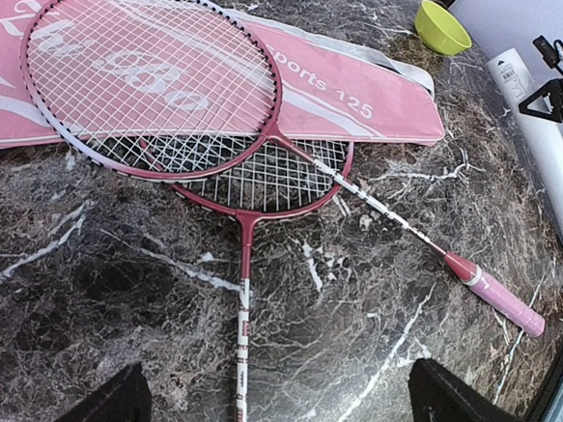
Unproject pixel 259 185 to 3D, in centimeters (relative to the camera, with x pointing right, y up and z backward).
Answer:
(-1.7, 2.0, -25.7)

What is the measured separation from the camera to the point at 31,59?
0.20 meters

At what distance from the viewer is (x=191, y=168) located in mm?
232

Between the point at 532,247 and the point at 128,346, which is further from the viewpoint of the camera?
the point at 532,247

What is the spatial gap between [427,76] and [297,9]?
18.8cm

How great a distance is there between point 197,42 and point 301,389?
305 millimetres

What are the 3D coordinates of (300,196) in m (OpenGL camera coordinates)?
(0.015, 0.012, -0.266)

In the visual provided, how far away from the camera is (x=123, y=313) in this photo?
0.631 feet

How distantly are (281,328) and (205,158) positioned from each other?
0.14m

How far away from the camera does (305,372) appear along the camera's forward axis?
22.3cm

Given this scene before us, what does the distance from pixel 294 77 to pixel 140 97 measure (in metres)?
0.14

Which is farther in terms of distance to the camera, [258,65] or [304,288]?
[258,65]

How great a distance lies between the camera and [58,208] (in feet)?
0.65

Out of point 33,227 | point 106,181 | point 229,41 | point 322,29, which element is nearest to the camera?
point 33,227

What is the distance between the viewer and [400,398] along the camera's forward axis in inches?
9.53

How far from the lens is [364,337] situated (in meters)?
0.25

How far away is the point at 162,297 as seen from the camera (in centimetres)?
20.6
